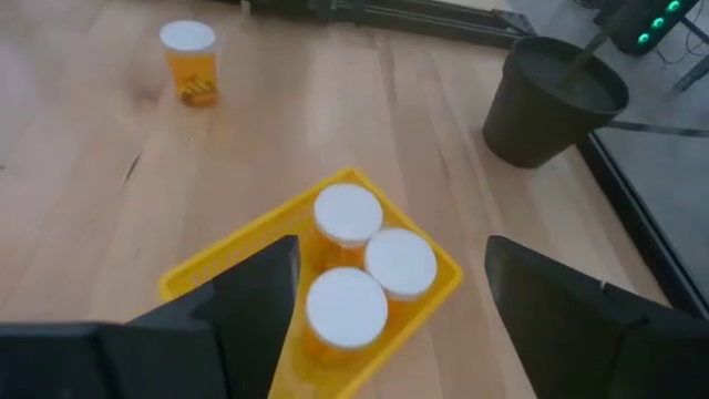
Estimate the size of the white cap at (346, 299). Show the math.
Physical size ≈ 4.5 cm
Edge pixels: (346, 267), (346, 348)
Size in pixels = 348 − 267 = 81 px
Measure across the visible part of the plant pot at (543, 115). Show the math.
Physical size ≈ 10.1 cm
Edge pixels: (498, 89), (603, 124)
Size in pixels = √((603 − 498)² + (124 − 89)²) = 111 px
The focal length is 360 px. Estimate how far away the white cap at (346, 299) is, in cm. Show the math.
Distance = focal length × physical size / size in pixels = 360 × 4.5 / 81 = 20.0 cm
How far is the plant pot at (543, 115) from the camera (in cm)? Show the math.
Distance = focal length × physical size / size in pixels = 360 × 10.1 / 111 = 32.8 cm
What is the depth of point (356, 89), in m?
0.426
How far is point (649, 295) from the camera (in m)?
0.338
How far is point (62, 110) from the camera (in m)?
0.320
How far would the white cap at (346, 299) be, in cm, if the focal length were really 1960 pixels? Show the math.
Distance = focal length × physical size / size in pixels = 1960 × 4.5 / 81 = 108.9 cm
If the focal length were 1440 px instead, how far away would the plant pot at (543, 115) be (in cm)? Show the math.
Distance = focal length × physical size / size in pixels = 1440 × 10.1 / 111 = 131.0 cm
